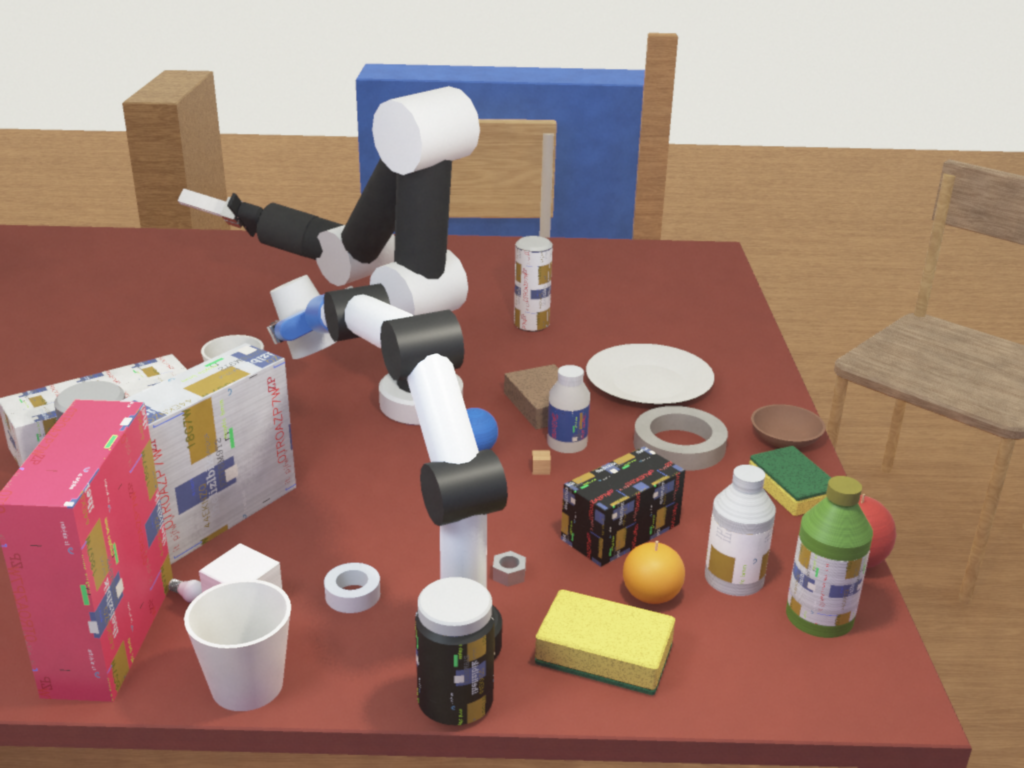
> Camera-to-box at (86, 548) range?
0.89 m
> Distance, the plate at (650, 373) to the surface at (427, 136)?
0.50 m
> Estimate the real-world distance between the surface at (891, 329) and the surface at (595, 764).
1.29 m
> What depth does the camera see the plate at (650, 373) at?
1.51 m
> Tell me how far it is between the cube at (541, 462) and the box at (86, 548).
0.55 m
> The cube at (541, 462) or the surface at (935, 173), farther from camera?
the surface at (935, 173)
